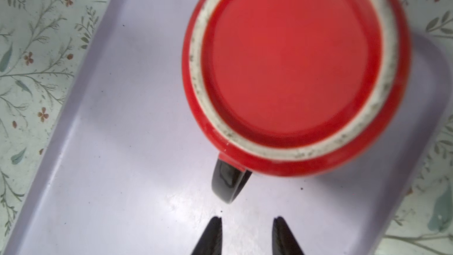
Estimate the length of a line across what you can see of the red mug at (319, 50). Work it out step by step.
True size ≈ 7.7 cm
Edge pixels: (186, 94), (406, 22)
Size in pixels = √((406 - 186)² + (94 - 22)²) = 231 px
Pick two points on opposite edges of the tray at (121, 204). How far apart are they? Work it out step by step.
True size ≈ 27.5 cm
Edge pixels: (64, 106), (380, 236)
Size in pixels = √((380 - 64)² + (236 - 106)²) = 342 px
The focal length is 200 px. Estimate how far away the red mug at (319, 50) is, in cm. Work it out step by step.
Depth = focal length × true size / size in pixels = 200 × 7.7 / 231 = 6.7 cm
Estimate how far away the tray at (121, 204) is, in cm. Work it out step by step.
Depth = focal length × true size / size in pixels = 200 × 27.5 / 342 = 16.1 cm
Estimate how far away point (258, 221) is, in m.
0.151
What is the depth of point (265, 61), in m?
0.071
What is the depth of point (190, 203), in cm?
16.4
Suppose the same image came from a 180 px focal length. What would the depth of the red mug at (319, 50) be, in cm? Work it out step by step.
Depth = focal length × true size / size in pixels = 180 × 7.7 / 231 = 6.0 cm
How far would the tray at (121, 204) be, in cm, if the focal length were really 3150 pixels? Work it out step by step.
Depth = focal length × true size / size in pixels = 3150 × 27.5 / 342 = 253.3 cm
